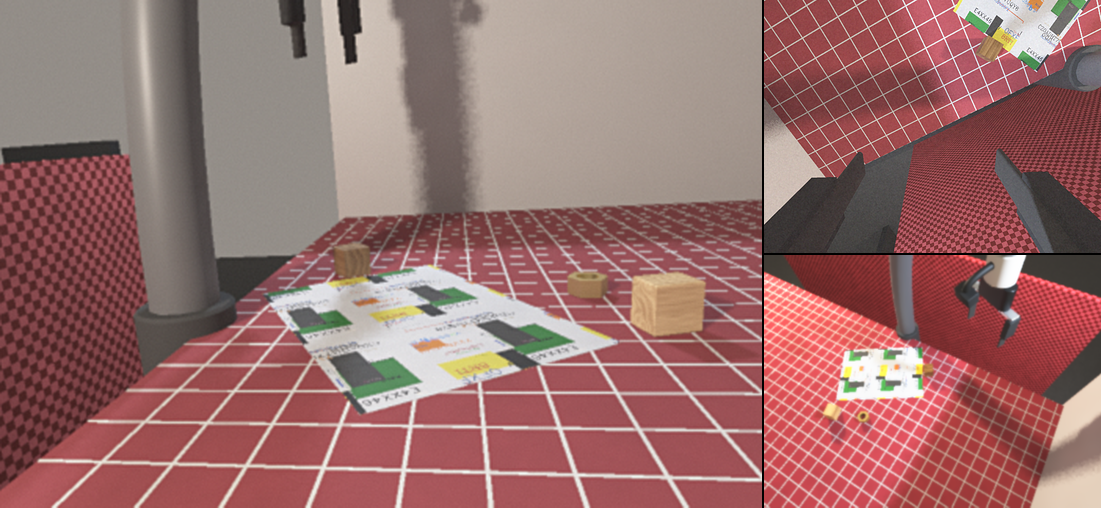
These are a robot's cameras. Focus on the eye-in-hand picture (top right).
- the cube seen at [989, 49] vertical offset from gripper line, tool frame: 10.1 centimetres up
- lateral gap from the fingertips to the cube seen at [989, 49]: 11.1 centimetres right
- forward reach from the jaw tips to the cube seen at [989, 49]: 23.6 centimetres
